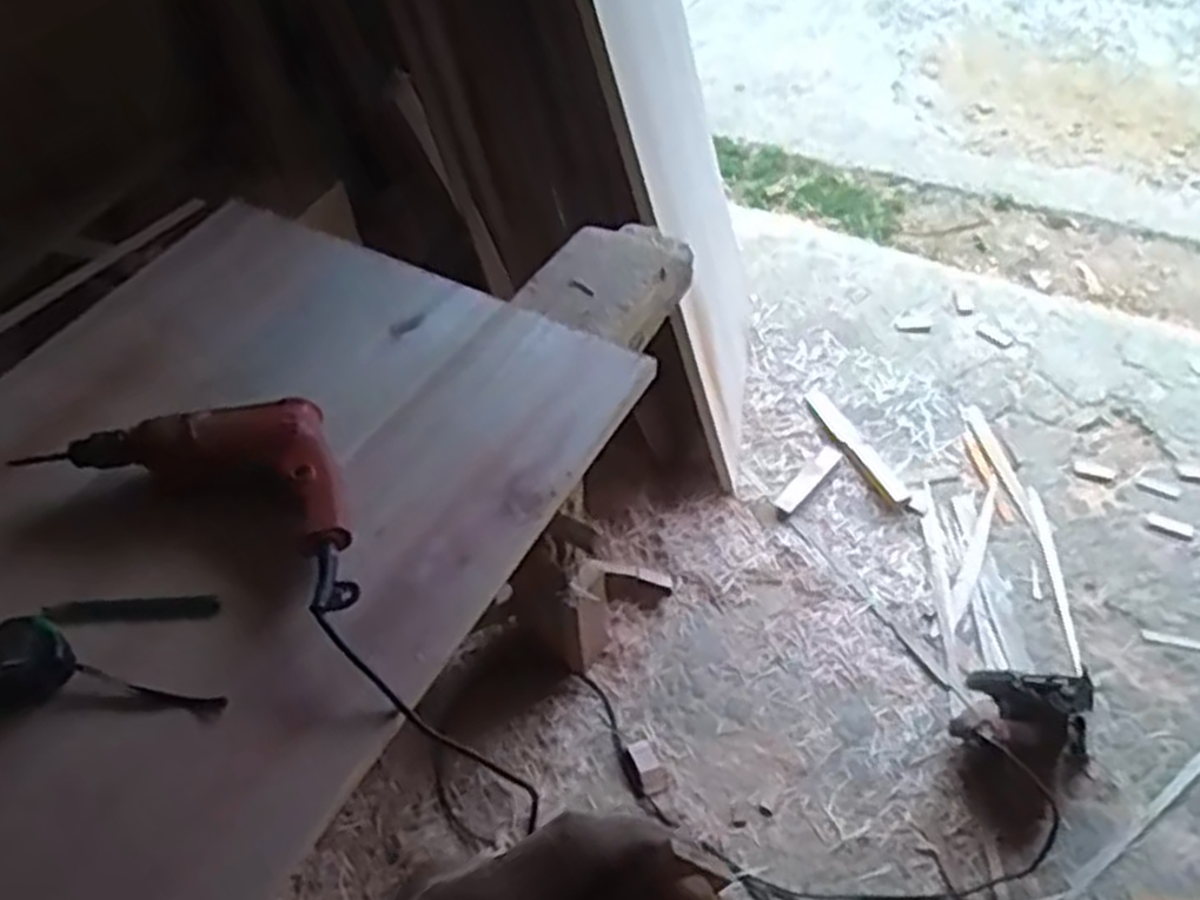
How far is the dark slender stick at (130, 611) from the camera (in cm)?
77.3
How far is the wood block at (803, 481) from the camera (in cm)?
185.8
